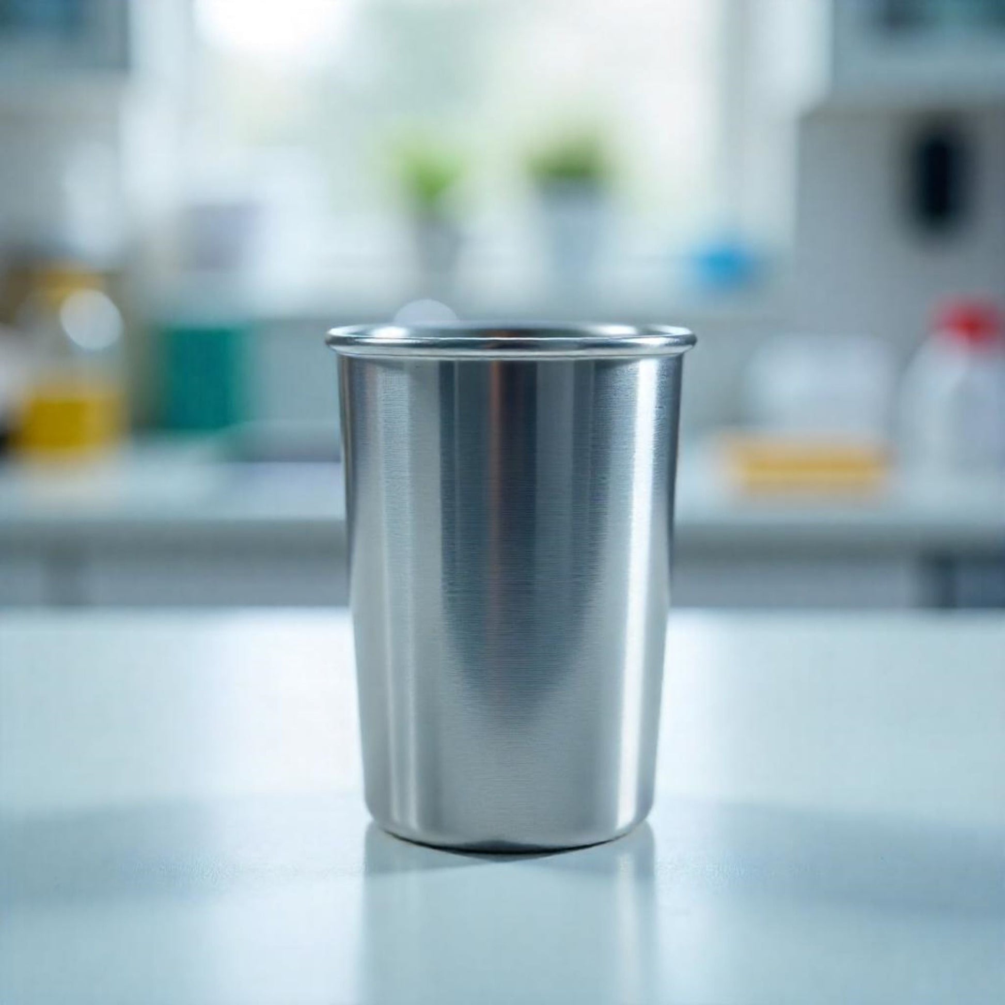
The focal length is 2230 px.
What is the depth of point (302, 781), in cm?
54.9
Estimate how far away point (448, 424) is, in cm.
51.3
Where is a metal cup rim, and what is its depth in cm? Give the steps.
Location: (508, 340)
Opposite edges: (325, 340), (695, 340)
Span in pixels = 695 - 325 = 370 px
Actual span ≈ 8.6 cm
Depth = focal length × actual span / span in pixels = 2230 × 8.6 / 370 = 51.8 cm
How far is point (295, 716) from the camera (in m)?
0.577
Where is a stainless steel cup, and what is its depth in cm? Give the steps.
Location: (508, 573)
Opposite edges: (508, 328), (508, 846)
Span in pixels = 846 - 328 = 518 px
Actual span ≈ 12.1 cm
Depth = focal length × actual span / span in pixels = 2230 × 12.1 / 518 = 52.1 cm
